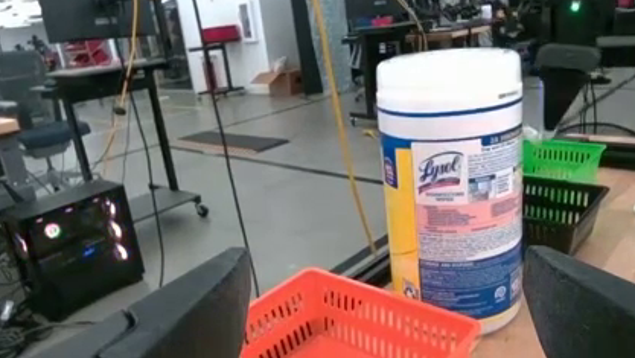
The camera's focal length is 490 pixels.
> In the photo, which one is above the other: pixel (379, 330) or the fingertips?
The fingertips.
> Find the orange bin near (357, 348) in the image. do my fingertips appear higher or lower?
Higher.
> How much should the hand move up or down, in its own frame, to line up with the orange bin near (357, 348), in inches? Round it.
Down by 8 in.
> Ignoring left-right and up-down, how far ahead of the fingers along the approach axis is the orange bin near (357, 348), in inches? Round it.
Around 8 in.
